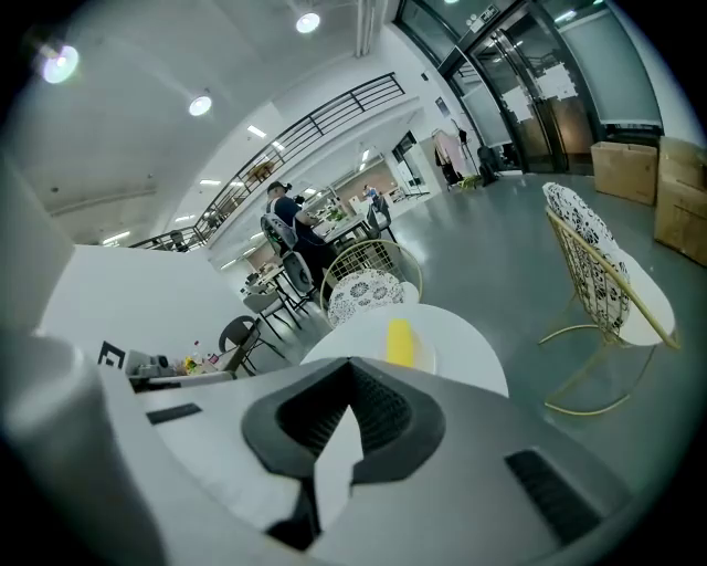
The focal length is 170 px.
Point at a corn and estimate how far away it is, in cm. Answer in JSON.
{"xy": [400, 342], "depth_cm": 29.4}
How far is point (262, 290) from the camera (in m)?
2.695
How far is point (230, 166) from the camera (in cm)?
351.0
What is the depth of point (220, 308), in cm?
269.1
